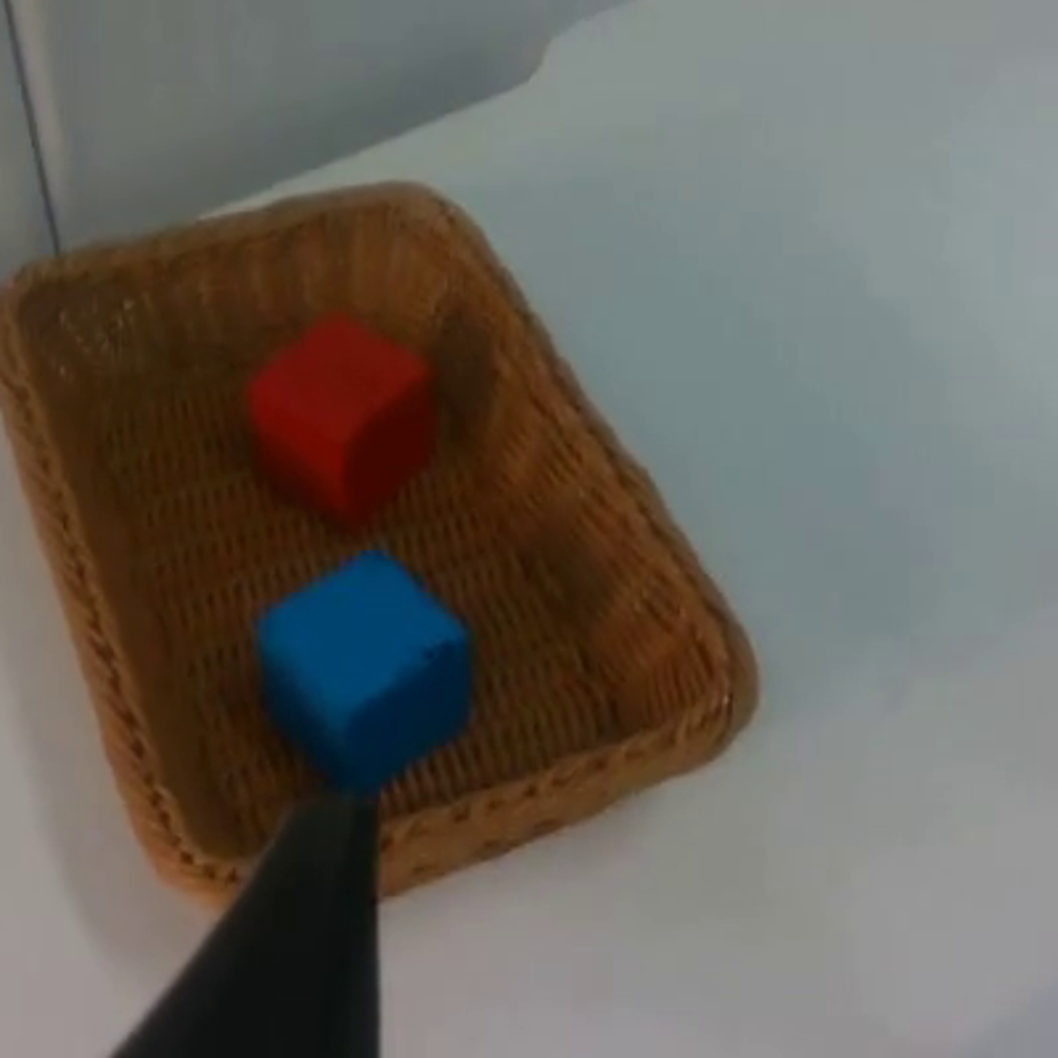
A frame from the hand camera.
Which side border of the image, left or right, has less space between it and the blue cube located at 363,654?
left
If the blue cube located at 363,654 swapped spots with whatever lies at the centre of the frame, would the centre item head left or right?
left
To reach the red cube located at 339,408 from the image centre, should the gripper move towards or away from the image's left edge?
towards
